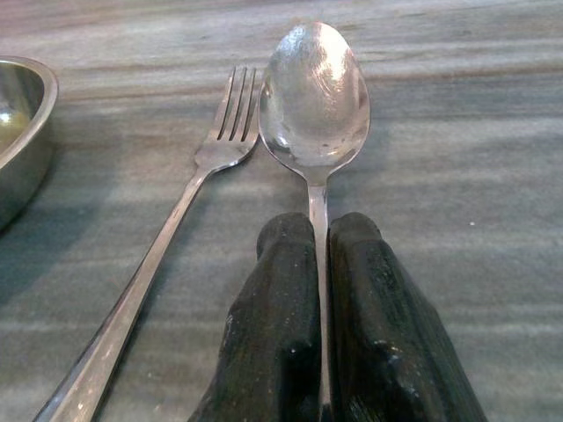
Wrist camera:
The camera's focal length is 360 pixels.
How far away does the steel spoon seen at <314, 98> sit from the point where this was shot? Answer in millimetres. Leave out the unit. 133
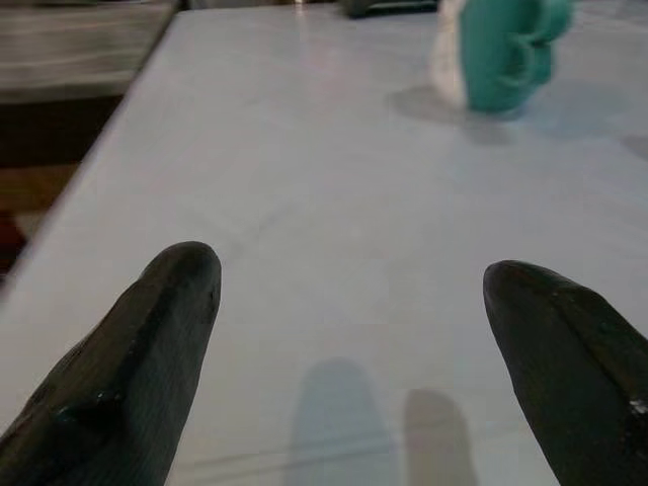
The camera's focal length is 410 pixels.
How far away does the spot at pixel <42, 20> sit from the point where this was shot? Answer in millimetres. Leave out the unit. 842
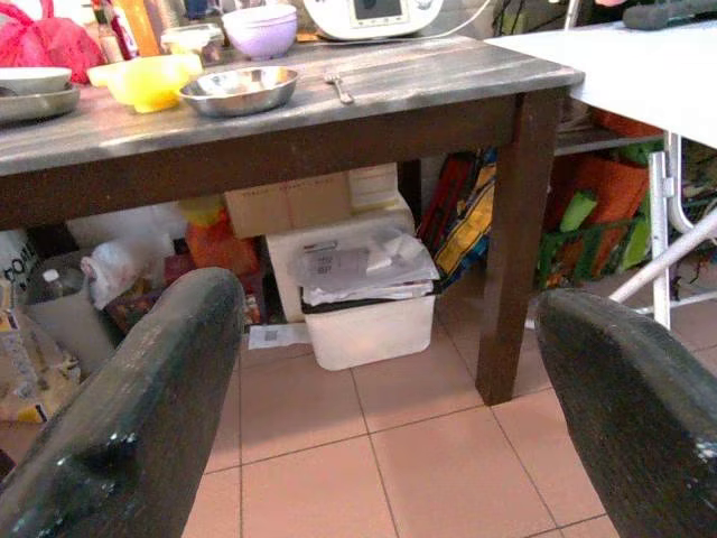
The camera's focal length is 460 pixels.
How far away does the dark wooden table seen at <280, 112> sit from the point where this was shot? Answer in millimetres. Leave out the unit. 557
